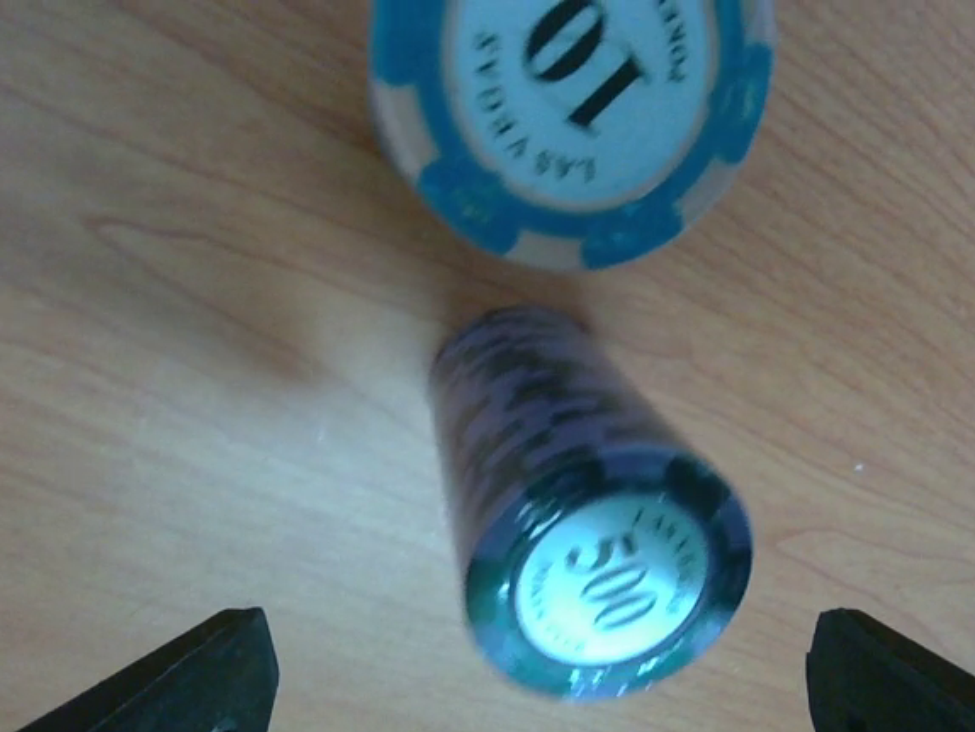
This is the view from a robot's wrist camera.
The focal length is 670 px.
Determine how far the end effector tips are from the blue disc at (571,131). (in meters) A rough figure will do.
0.07 m in a straight line.
